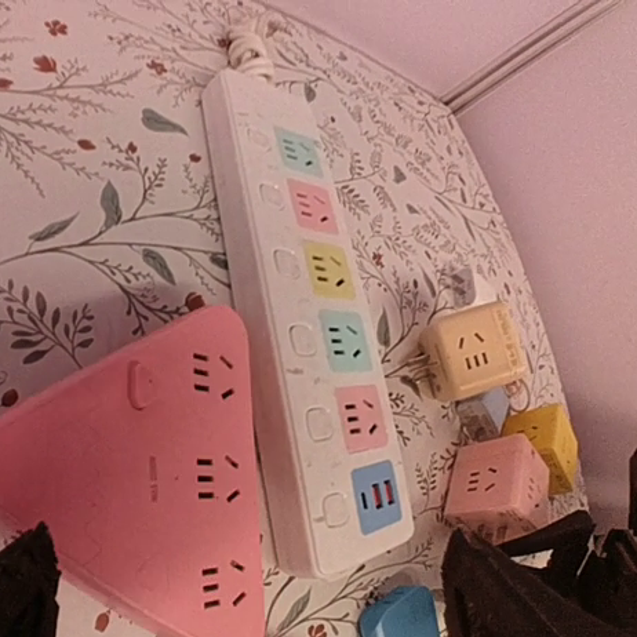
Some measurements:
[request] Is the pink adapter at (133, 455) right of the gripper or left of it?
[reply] I'd say left.
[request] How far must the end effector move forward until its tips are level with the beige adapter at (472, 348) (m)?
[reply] It's 0.190 m.
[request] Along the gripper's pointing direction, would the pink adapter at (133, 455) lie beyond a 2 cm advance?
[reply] Yes.
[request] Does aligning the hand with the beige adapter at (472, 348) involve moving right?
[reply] Yes.
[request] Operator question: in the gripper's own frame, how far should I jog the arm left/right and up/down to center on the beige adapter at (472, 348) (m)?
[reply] Move 0.146 m to the right and 0.050 m down.
